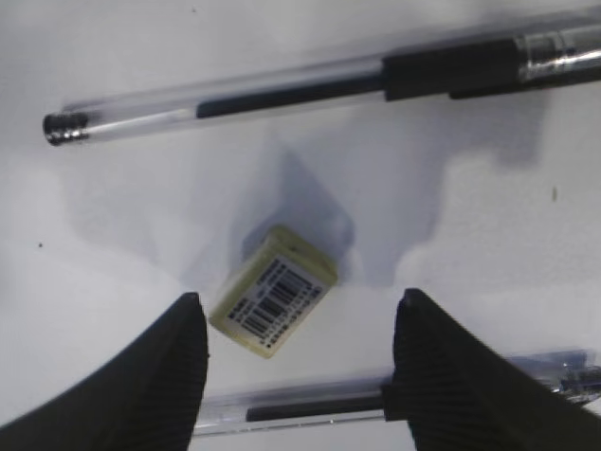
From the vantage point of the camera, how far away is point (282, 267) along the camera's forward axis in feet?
0.40

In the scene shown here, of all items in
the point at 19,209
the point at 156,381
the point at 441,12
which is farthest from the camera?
the point at 19,209

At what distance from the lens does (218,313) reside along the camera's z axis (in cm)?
12.9

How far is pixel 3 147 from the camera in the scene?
0.401ft

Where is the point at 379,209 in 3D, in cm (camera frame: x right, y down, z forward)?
(2.2, -0.4, 12.8)

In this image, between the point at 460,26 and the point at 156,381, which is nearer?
the point at 156,381

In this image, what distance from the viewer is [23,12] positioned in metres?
0.11

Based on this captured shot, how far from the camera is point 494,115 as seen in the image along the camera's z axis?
0.12 meters

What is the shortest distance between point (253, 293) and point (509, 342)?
0.266 feet

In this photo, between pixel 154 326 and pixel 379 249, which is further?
pixel 379 249

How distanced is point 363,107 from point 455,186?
0.109 ft

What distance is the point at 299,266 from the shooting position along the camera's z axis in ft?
0.40

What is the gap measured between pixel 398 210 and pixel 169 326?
6.7cm

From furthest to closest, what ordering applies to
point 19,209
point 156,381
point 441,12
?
point 19,209
point 441,12
point 156,381

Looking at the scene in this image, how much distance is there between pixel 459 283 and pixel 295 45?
8.1 cm

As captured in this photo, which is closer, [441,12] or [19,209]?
[441,12]

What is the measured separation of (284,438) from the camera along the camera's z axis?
16.3cm

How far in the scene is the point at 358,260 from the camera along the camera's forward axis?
0.14m

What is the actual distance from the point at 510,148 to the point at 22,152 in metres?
0.13

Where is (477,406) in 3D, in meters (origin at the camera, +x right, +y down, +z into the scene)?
(0.026, 0.027, 0.071)

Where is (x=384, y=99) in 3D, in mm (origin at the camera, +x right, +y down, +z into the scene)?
(21, -31, 115)

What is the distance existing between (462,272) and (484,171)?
31mm

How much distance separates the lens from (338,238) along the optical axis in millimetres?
132
